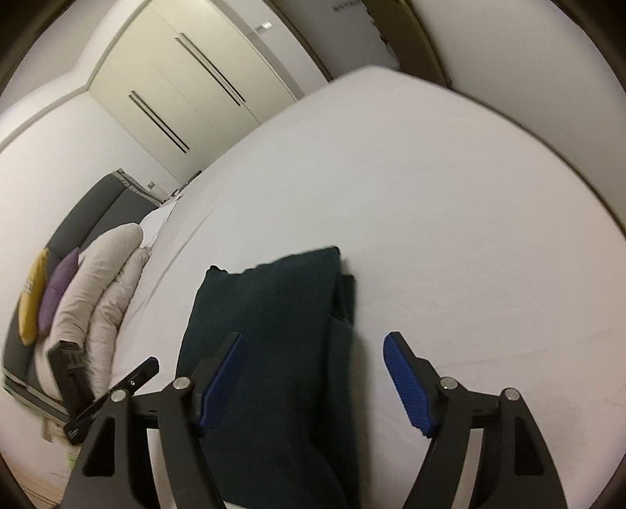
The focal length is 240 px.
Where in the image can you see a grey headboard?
[90, 207]

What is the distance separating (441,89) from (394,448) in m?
0.592

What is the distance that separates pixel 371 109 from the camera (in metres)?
0.459

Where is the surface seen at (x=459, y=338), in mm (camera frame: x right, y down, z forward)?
(102, 47, 139)

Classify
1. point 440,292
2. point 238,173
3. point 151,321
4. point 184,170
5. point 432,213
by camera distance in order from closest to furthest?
point 440,292 < point 432,213 < point 151,321 < point 238,173 < point 184,170

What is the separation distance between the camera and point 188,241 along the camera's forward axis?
0.666 meters

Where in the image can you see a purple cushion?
(56, 289)

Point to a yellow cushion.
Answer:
[33, 297]

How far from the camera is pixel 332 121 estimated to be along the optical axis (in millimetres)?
545

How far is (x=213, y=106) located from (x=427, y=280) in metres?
2.388

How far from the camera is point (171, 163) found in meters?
2.094

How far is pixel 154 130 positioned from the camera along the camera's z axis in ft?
5.785

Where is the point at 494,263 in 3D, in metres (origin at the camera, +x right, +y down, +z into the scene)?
(0.141, -0.005, 0.148)

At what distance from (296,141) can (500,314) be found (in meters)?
0.640

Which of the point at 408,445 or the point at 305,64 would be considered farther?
the point at 305,64

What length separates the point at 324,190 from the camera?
351mm

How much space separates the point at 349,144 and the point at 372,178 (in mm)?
152

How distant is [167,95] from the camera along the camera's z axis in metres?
1.515

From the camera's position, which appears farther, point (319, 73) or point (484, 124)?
point (319, 73)

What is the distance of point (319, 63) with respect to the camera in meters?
1.845
